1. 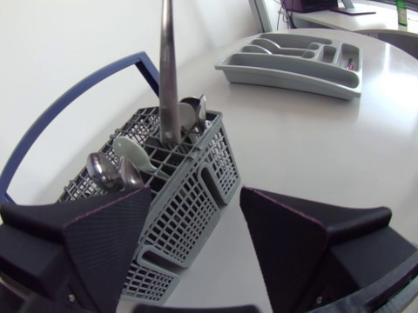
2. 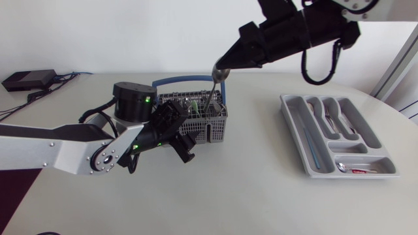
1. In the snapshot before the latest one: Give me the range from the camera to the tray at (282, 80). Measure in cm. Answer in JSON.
{"answer_cm": 38.2}
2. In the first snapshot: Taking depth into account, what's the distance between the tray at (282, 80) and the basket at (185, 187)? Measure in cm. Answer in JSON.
{"answer_cm": 33.0}
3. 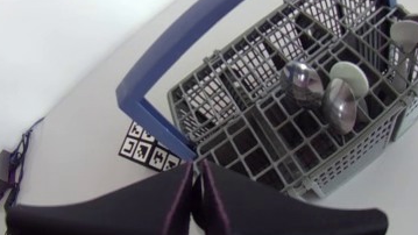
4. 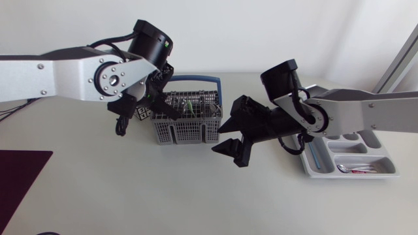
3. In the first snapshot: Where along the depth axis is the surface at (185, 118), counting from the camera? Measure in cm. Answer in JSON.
{"answer_cm": 19.3}
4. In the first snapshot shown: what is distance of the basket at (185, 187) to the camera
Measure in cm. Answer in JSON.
{"answer_cm": 18.3}
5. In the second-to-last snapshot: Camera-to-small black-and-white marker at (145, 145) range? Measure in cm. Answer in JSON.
{"answer_cm": 32.6}
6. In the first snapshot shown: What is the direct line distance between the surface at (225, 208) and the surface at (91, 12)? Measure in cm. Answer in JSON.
{"answer_cm": 66.9}
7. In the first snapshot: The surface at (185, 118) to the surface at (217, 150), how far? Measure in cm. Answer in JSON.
{"answer_cm": 4.9}
